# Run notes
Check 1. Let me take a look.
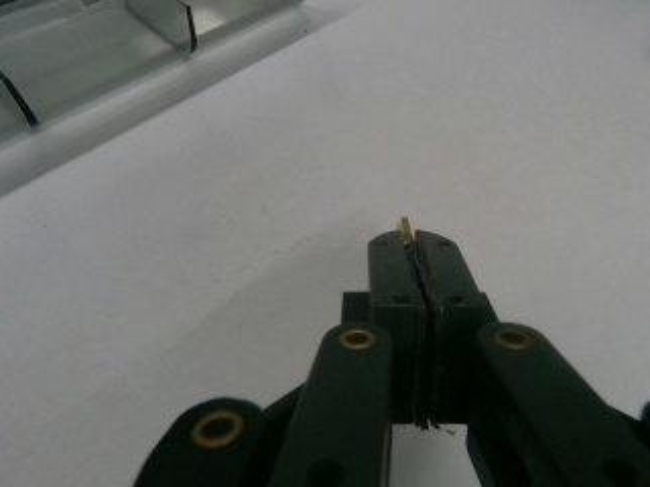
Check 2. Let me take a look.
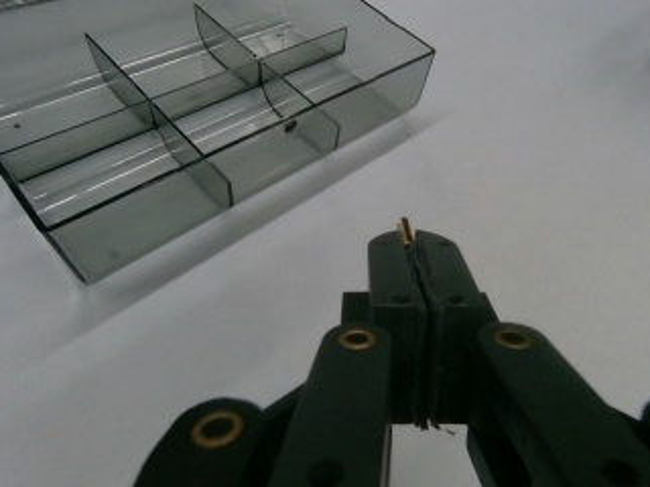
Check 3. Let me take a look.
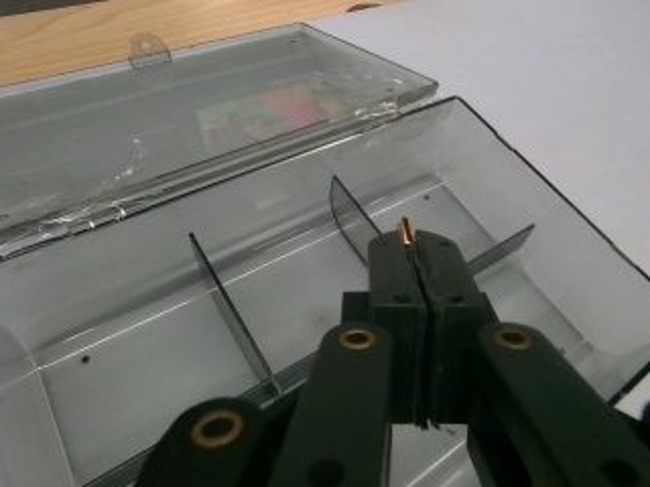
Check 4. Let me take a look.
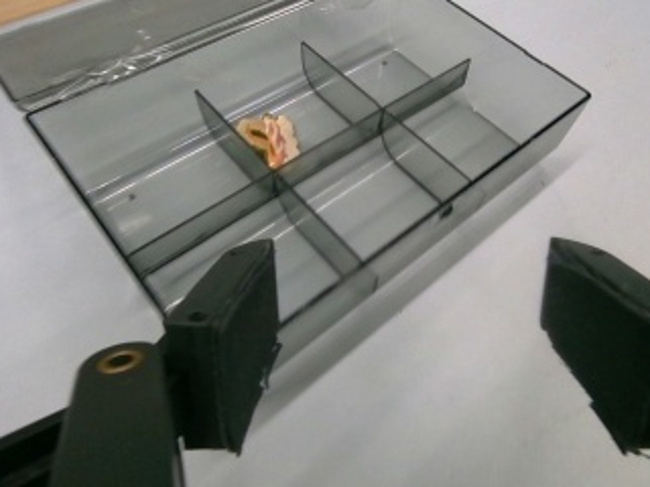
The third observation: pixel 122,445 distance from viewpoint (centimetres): 14
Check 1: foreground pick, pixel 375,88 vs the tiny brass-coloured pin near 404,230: tiny brass-coloured pin near 404,230
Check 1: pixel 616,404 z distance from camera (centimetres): 12
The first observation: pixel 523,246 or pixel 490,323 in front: pixel 490,323
